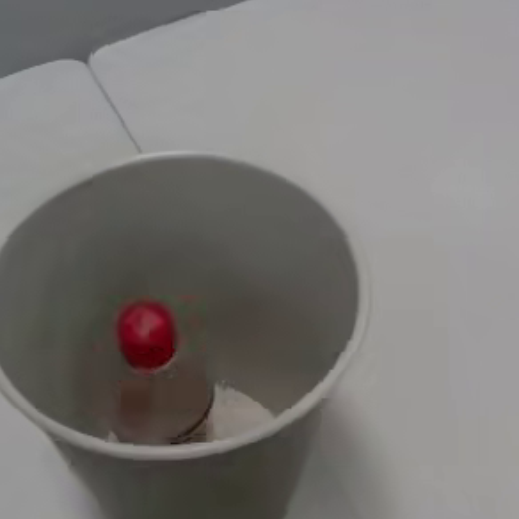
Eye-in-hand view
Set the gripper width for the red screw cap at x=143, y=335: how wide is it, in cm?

approximately 2.9 centimetres

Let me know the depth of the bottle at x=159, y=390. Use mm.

approximately 373 millimetres

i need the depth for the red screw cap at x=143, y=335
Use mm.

approximately 352 millimetres

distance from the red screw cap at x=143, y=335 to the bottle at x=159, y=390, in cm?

approximately 3.6 centimetres

